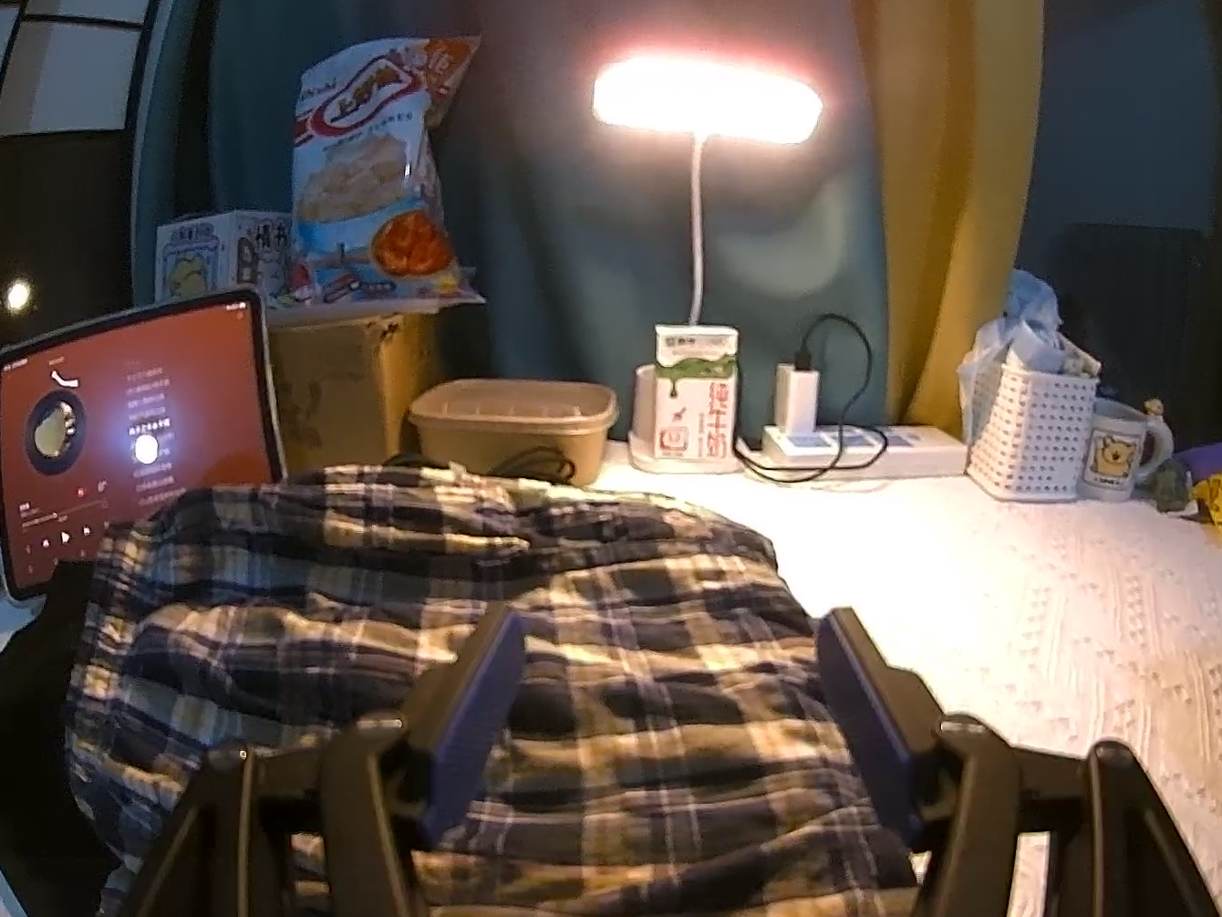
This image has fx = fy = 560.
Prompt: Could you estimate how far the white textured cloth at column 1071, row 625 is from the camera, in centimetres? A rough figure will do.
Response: 26 cm.

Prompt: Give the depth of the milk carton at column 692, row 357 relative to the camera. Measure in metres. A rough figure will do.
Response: Around 0.43 m.

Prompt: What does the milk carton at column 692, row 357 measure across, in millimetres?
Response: Probably around 65 mm.

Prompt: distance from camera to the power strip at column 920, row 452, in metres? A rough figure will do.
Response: About 0.46 m.

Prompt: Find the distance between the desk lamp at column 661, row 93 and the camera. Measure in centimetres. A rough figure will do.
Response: 31 cm from the camera.

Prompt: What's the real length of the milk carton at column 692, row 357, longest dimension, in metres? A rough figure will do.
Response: Estimated 0.12 m.

